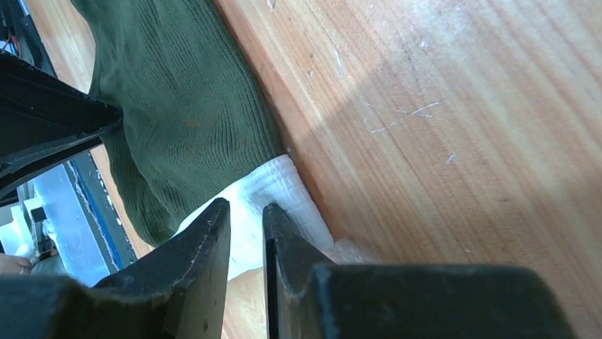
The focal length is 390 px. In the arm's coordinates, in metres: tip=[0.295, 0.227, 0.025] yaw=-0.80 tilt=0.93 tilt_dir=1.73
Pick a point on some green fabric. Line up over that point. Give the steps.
Green fabric: pixel (197, 136)
Going straight down, the gripper lands at: (251, 205)
Error right in the picture ≈ -0.041 m
Error up in the picture ≈ 0.018 m
Picture right, in the arm's axes = (cos(yaw), sin(yaw)) = (cos(-0.80), sin(-0.80)) = (0.697, -0.717)
Picture up, in the arm's axes = (-sin(yaw), cos(yaw)) = (0.717, 0.697)
Move = error right · picture right + error up · picture up = -0.041 · (0.697, -0.717) + 0.018 · (0.717, 0.697) = (-0.016, 0.042) m
New position = tip + move = (0.295, 0.227) + (-0.016, 0.042) = (0.279, 0.269) m
Distance to move = √((-0.016)² + 0.042²) = 0.045 m
Lined up to begin with (within 0.02 m)? 0.045 ≥ 0.02, so no
